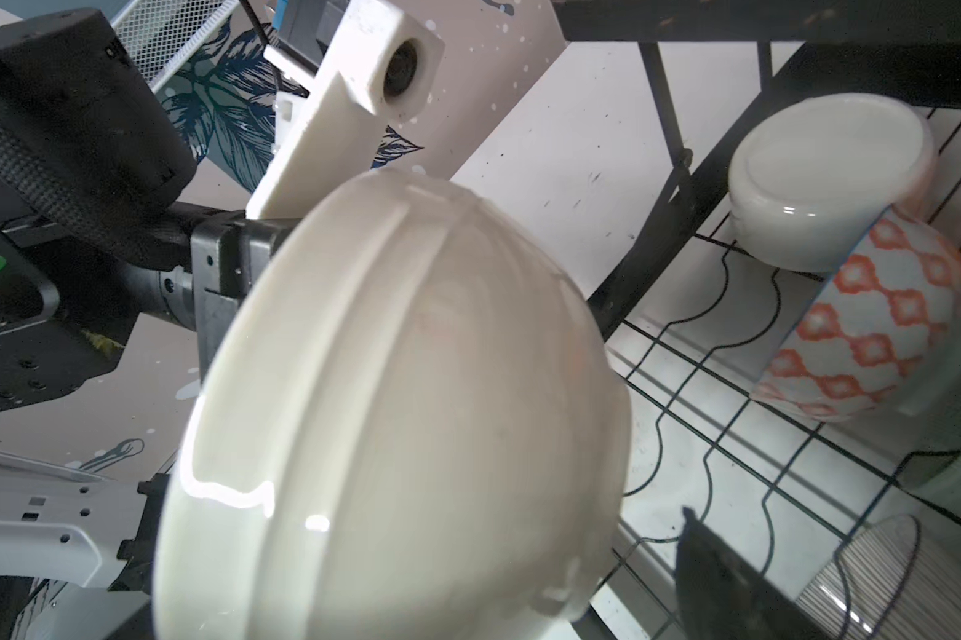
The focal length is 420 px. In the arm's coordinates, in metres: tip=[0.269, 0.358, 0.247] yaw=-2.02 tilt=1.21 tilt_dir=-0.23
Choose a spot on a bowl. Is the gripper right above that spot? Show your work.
Bowl: pixel (840, 157)
Where the gripper would land: (656, 615)
Offset right in the image ≈ 0.181 m
Offset up in the image ≈ 0.205 m
Image right, in the arm's axes = (cos(yaw), sin(yaw)) = (cos(-2.02), sin(-2.02)) = (-0.434, -0.901)
Image up, in the arm's axes = (-sin(yaw), cos(yaw)) = (0.901, -0.434)
Move = offset right × image right + offset up × image up = 0.181 × (-0.434, -0.901) + 0.205 × (0.901, -0.434) = (0.106, -0.252) m
New position = tip + move = (0.269, 0.358) + (0.106, -0.252) = (0.375, 0.106) m
Distance to move = √(0.106² + (-0.252)²) = 0.273 m
Lined up (within 0.02 m)? 0.273 ≥ 0.02, so no
